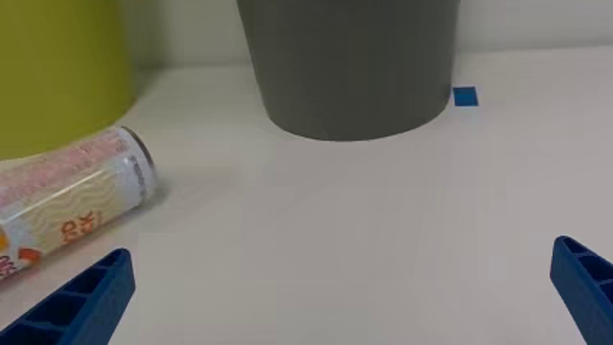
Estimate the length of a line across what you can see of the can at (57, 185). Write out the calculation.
Physical size ≈ 5.2 cm
Edges: (42, 156), (85, 236)
Size in pixels = √((85 - 42)² + (236 - 156)²) = 91 px
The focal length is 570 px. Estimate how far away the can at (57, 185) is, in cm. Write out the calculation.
Depth = focal length × physical size / size in pixels = 570 × 5.2 / 91 = 32.6 cm
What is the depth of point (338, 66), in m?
0.386
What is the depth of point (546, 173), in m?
0.357
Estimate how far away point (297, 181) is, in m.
0.371
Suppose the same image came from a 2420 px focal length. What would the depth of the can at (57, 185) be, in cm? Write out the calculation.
Depth = focal length × physical size / size in pixels = 2420 × 5.2 / 91 = 138.3 cm
